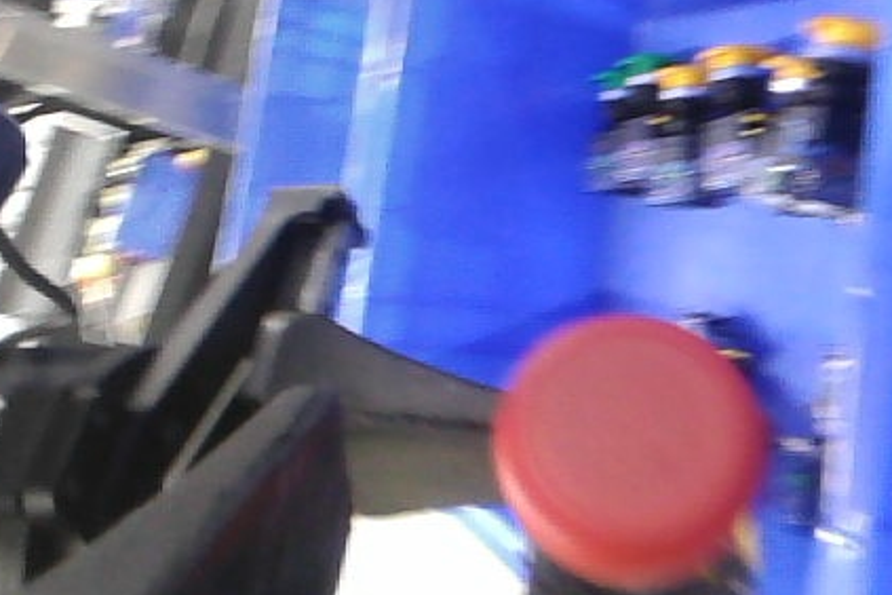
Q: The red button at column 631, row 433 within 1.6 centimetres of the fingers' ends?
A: No.
